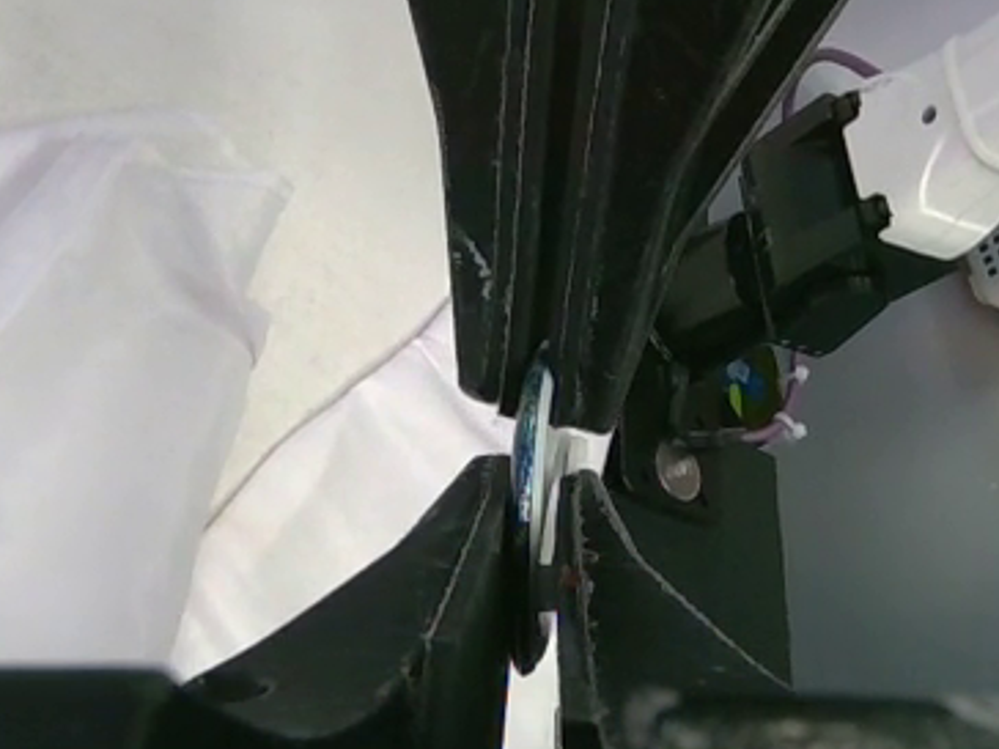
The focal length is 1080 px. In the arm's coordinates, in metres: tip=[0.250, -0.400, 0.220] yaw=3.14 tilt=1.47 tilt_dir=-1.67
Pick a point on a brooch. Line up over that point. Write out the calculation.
Brooch: at (531, 476)
Where the gripper would land: (32, 712)
Error right in the image ≈ -0.013 m, ignoring height (the point only appears right of the landing spot because of the viewpoint)
Error up in the image ≈ -0.007 m, ignoring height (the point only appears above the landing spot because of the viewpoint)
Image right, in the arm's axes = (cos(yaw), sin(yaw)) = (cos(3.14), sin(3.14)) = (-1.000, 0.002)
Image up, in the arm's axes = (-sin(yaw), cos(yaw)) = (-0.002, -1.000)
Move = error right × image right + error up × image up = -0.013 × (-1.000, 0.002) + (-0.007) × (-0.002, -1.000) = (0.013, 0.007) m
Target = tip + move = (0.250, -0.400) + (0.013, 0.007) = (0.263, -0.393) m
Distance to move = √(0.013² + 0.007²) = 0.015 m
Lined up before the move (within 0.02 m)? 0.015 < 0.02, so yes
